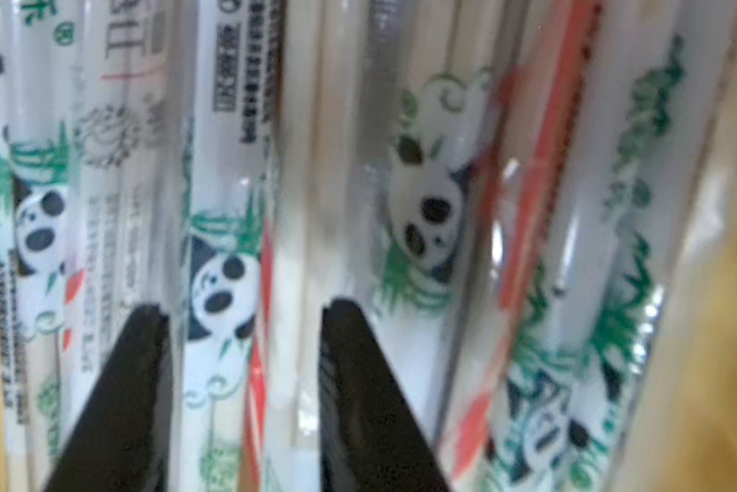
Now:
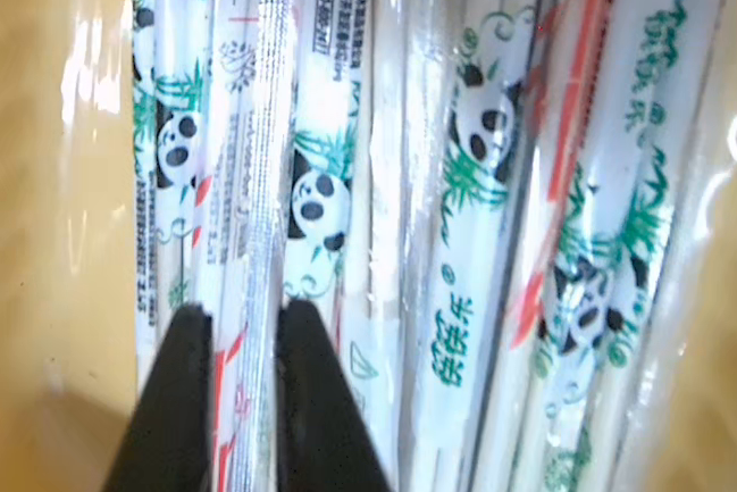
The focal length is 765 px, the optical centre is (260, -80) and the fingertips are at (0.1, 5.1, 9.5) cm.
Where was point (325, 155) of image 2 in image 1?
[232, 233]
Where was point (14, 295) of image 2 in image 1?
out of view
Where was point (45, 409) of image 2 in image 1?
out of view
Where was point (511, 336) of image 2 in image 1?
[452, 463]
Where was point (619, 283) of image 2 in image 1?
[586, 394]
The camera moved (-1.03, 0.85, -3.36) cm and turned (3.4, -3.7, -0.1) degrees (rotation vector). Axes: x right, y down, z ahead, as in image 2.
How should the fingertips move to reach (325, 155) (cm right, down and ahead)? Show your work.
In image 1: (232, 233)
Lens distortion: small
With the camera's turn undone = (232, 233) rotated by (-3.4, 3.7, 0.1) degrees = (281, 287)
Disparity in y = 287 - 155 = 132 px
Pixels from centre = 287 - (-80) = 367 px
Depth = (focal length · move down - pixels from centre · move ahead) / disparity = (765 · 0.85 - 367 · (-3.36)) / 132 = (650.25 - (-1233.12)) / 132 = 1883.37 / 132 = 14.3 cm
Right of the camera ≈ 1.2 cm
Down from the camera ≈ 4.1 cm
From the fingertips = (right, down, depth) - fingertips = (1.2, 4.1, 14.3) - (0.1, 5.1, 9.5) = (1.1, -1.0, 4.8) cm
Would the fingertips close on that exact spot? no
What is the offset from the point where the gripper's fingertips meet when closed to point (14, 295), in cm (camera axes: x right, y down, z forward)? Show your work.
In image 1: out of view, so can't triangulate
Depth by eye ≈ 16.5 cm
Right of the camera ≈ -5.3 cm
Down from the camera ≈ 7.6 cm
From the fingertips = (right, down, depth) - fingertips = (-5.3, 7.6, 16.5) - (0.1, 5.1, 9.5) = (-5.4, 2.5, 7.0) cm
Would the fingertips close on that exact spot? no
